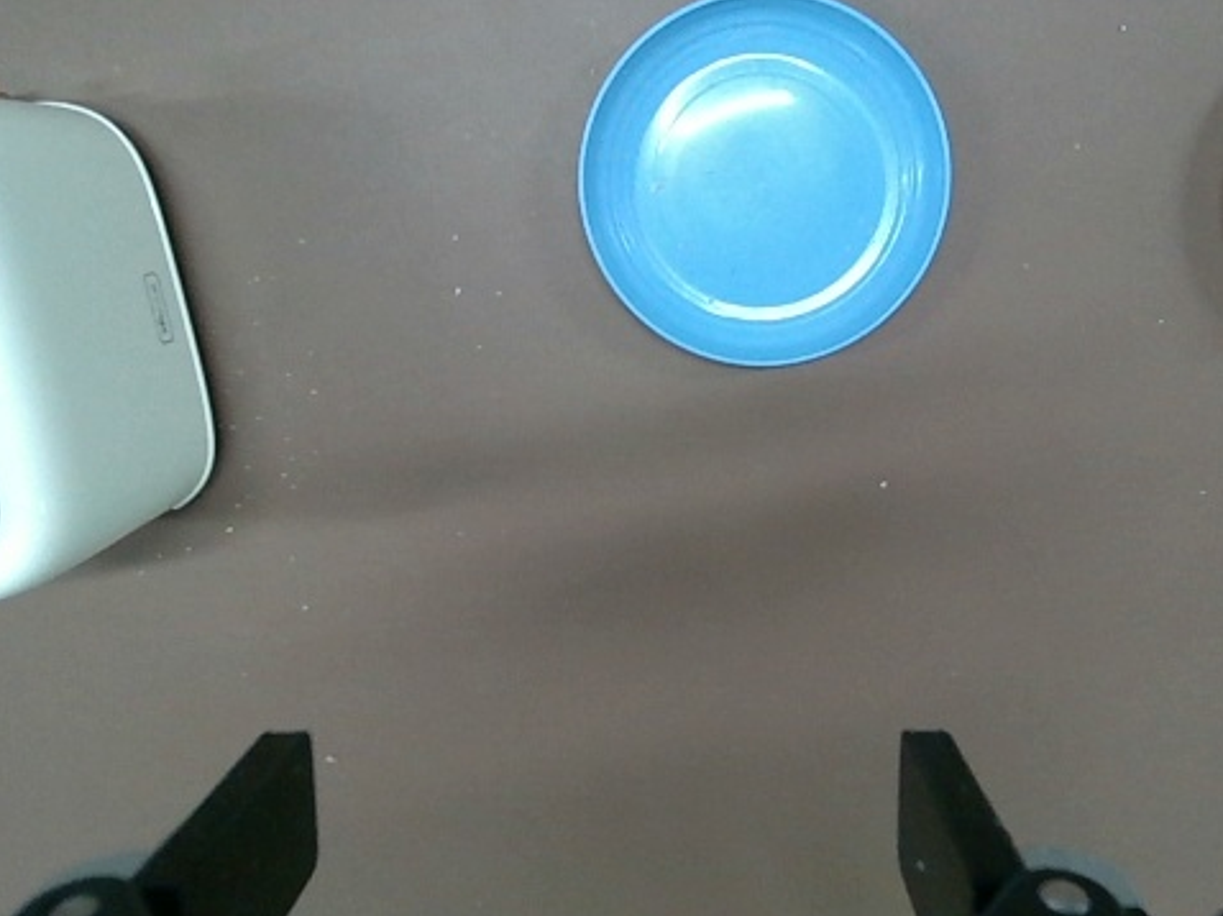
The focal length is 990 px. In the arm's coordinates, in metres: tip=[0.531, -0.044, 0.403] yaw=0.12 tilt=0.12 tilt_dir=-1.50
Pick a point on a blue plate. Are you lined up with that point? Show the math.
Blue plate: pixel (763, 159)
Where the gripper would land: (659, 334)
Error right in the picture: about 0.060 m
Error up in the picture: about 0.097 m
Picture right, in the arm's axes = (cos(yaw), sin(yaw)) = (cos(0.12), sin(0.12)) = (0.993, 0.120)
Picture up, in the arm's axes = (-sin(yaw), cos(yaw)) = (-0.120, 0.993)
Move = error right * picture right + error up * picture up = 0.060 * (0.993, 0.120) + 0.097 * (-0.120, 0.993) = (0.048, 0.104) m
Goal = tip + move = (0.531, -0.044) + (0.048, 0.104) = (0.579, 0.060) m
Distance to move = sqrt(0.048^2 + 0.104^2) = 0.115 m
Lined up (within 0.02 m)? 0.115 >= 0.02, so no
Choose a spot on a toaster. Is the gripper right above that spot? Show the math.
Toaster: pixel (26, 377)
Where the gripper would land: (659, 334)
Error right in the picture: about -0.262 m
Error up in the picture: about 0.014 m, ignoring height (the point only appears below the landing spot because of the viewpoint)
Picture right, in the arm's axes = (cos(yaw), sin(yaw)) = (cos(0.12), sin(0.12)) = (0.993, 0.120)
Picture up, in the arm's axes = (-sin(yaw), cos(yaw)) = (-0.120, 0.993)
Move = error right * picture right + error up * picture up = -0.262 * (0.993, 0.120) + 0.014 * (-0.120, 0.993) = (-0.262, -0.018) m
Goal = tip + move = (0.531, -0.044) + (-0.262, -0.018) = (0.269, -0.062) m
Distance to move = sqrt((-0.262)^2 + (-0.018)^2) = 0.263 m
Lined up (within 0.02 m)? 0.263 >= 0.02, so no
